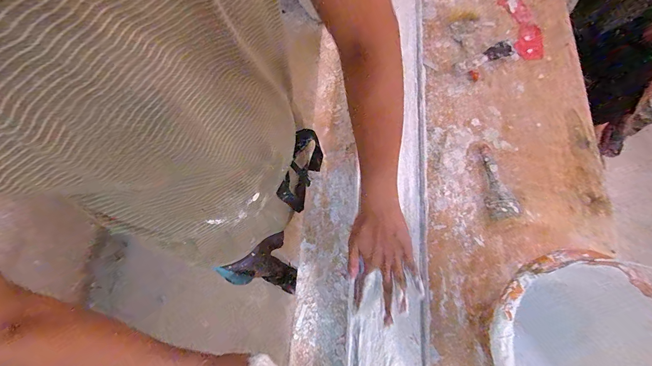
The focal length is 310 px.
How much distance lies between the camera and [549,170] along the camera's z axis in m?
0.646

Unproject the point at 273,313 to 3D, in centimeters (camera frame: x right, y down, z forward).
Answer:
(-22.5, 55.7, 130.9)

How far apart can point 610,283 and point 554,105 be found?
0.411m

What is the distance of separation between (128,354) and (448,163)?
5.167ft

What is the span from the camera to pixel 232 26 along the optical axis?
23.8cm

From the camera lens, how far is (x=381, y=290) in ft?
1.582

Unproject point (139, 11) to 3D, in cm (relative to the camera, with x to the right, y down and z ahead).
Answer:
(-11.3, -10.4, 18.5)

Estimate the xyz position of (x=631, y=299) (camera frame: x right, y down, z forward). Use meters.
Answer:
(0.427, 0.163, 0.428)

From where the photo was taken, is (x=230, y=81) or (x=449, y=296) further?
(x=449, y=296)

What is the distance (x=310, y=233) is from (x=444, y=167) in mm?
304

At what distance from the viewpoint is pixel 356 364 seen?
18.71 inches

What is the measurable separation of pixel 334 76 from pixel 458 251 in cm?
45.5

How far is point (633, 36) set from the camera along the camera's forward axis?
1.310 meters

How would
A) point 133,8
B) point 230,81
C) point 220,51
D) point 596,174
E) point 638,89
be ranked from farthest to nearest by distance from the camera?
point 638,89, point 596,174, point 230,81, point 220,51, point 133,8

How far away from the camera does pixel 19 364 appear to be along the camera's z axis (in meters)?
1.339

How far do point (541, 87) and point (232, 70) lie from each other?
2.372ft

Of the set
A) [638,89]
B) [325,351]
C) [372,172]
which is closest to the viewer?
[372,172]

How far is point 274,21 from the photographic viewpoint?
28.7cm

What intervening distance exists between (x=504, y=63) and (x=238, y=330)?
1278 millimetres

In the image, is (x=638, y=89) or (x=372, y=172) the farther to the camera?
(x=638, y=89)

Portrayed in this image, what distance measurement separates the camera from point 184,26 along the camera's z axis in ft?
0.692

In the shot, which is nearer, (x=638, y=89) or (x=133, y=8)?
(x=133, y=8)

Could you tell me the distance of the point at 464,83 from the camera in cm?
69.5
